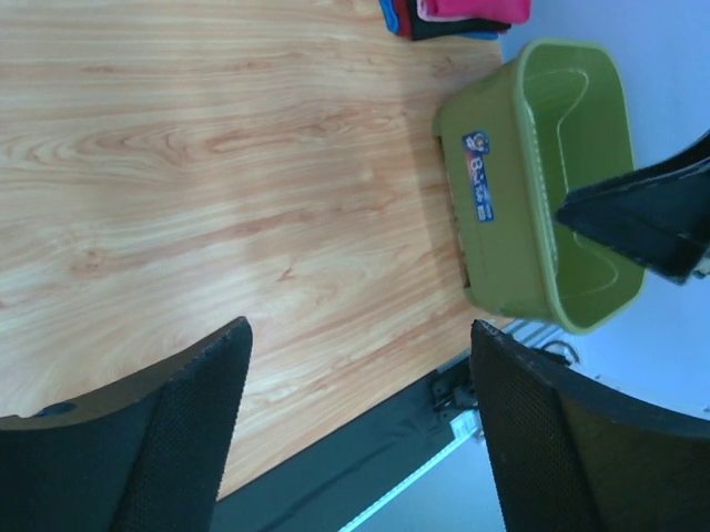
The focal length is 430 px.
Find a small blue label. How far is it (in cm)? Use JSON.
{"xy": [477, 144], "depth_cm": 56.7}
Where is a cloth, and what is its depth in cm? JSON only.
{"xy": [423, 30], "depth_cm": 59.9}
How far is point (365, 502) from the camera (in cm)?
55.3
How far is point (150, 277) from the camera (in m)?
0.419
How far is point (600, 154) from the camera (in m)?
0.691
